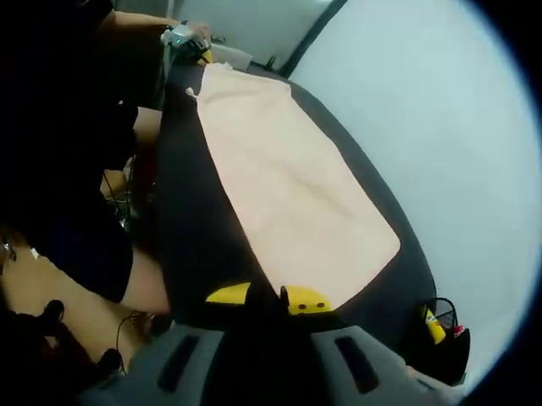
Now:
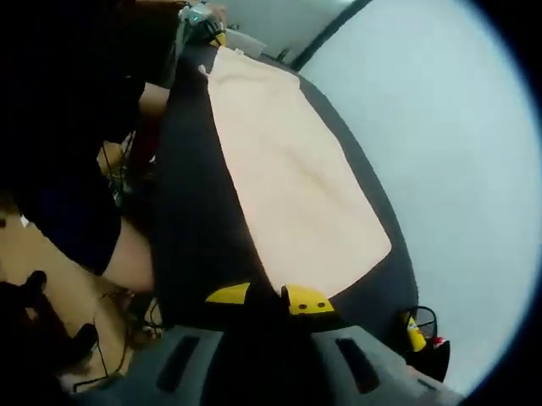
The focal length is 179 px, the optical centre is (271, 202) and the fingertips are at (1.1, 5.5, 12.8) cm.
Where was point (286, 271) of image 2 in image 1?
[288, 276]
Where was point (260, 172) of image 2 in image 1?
[257, 189]
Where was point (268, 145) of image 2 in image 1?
[263, 161]
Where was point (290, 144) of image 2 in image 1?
[284, 155]
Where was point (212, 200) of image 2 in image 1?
[211, 219]
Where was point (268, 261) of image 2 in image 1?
[269, 267]
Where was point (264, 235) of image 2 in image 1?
[263, 244]
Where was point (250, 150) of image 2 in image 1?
[245, 168]
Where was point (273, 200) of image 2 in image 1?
[272, 215]
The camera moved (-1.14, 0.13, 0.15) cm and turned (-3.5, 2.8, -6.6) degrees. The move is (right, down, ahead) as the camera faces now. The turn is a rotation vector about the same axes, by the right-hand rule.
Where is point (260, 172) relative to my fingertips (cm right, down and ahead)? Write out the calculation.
In image 1: (257, 189)
Lens distortion: small
Corrected for the turn = (257, 189) rotated by (3.5, -2.8, 6.6) degrees = (250, 176)
Disparity in x = 250 - 260 = -10 px
Pixels from centre = 250 - 271 = -21 px
Depth = (focal length * move right - pixels from centre * move ahead) / disparity = (179 * (-1.14) - (-21) * 0.15) / (-10) = (-204.06 - (-3.15)) / (-10) = -200.91 / (-10) = 20.1 cm
Right of the camera = (x - centre x) * depth / focal length = (260 - 271) * 20.1 / 179 = -1.2 cm
Down from the camera = (y - centre y) * depth / focal length = (172 - 202) * 20.1 / 179 = -3.4 cm
Offset = (right, down, depth) - fingertips = (-1.2, -3.4, 20.1) - (1.1, 5.5, 12.8) = (-2.3, -8.9, 7.3) cm
If I closed now, would that point be between the fingertips? no
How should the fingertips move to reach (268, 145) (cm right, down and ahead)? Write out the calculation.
In image 1: (263, 161)
Lens distortion: small
Corrected for the turn = (263, 161) rotated by (3.5, -2.8, 6.6) degrees = (260, 148)
Disparity in x = 260 - 268 = -8 px, too small to triangulate
Depth by eye ~ 23.5 cm
Right of the camera ~ -0.4 cm
Down from the camera ~ -7.9 cm
Offset = (right, down, depth) - fingertips = (-0.4, -7.9, 23.5) - (1.1, 5.5, 12.8) = (-1.5, -13.4, 10.7) cm
If I closed now, would that point be between the fingertips? no
